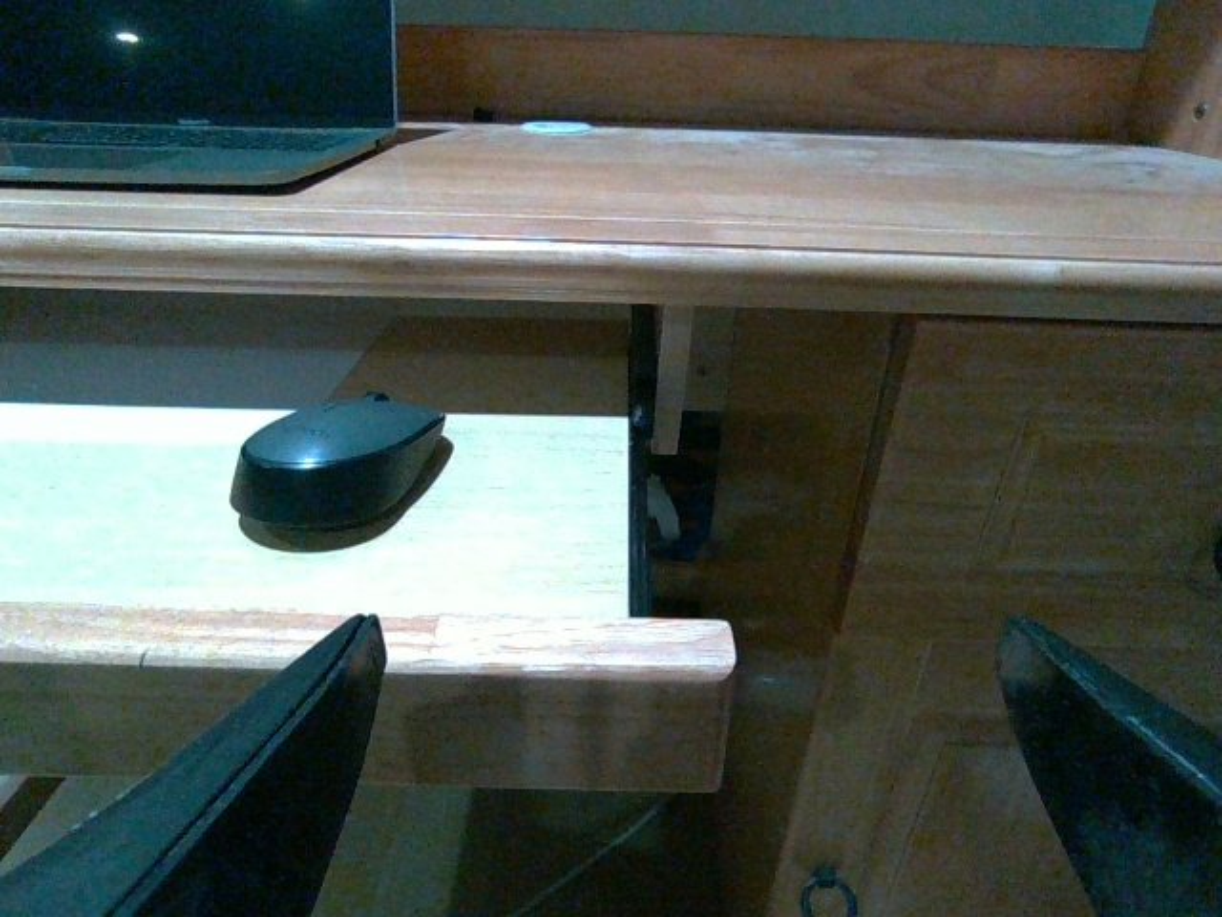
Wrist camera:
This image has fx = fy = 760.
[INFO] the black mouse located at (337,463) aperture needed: 0.07 m
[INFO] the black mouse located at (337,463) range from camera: 0.26 m
